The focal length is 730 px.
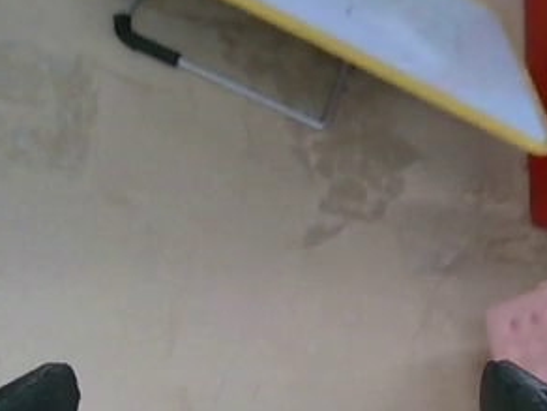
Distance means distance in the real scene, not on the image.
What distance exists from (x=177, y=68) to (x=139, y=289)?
0.150 m

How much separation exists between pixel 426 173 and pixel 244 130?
0.137 meters

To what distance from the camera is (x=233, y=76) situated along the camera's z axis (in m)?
0.504

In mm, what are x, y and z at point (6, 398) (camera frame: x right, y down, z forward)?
(-42, 31, 116)

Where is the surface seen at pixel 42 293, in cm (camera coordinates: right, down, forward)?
(-13.2, 5.1, 42.4)

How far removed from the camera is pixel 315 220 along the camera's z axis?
489mm

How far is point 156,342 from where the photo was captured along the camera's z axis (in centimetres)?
43.5

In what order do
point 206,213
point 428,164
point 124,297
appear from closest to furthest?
point 124,297, point 206,213, point 428,164

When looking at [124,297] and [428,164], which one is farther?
[428,164]

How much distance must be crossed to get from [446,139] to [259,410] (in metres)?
0.243

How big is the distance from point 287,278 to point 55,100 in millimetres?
182

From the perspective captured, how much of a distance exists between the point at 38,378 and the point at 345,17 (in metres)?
0.310

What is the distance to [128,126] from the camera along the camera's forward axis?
0.470 metres

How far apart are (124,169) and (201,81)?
8.2cm

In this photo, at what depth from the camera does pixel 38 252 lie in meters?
0.431

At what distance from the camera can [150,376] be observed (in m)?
0.428

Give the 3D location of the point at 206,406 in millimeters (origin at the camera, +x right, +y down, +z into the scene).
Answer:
(-39, 120, 432)

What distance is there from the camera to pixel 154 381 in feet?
1.401

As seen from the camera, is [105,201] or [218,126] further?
[218,126]

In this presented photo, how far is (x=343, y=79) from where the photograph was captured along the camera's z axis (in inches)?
20.77

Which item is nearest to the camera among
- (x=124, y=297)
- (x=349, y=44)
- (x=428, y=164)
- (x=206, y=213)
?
(x=349, y=44)

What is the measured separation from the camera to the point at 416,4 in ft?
1.559

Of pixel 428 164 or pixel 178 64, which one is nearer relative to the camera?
pixel 178 64
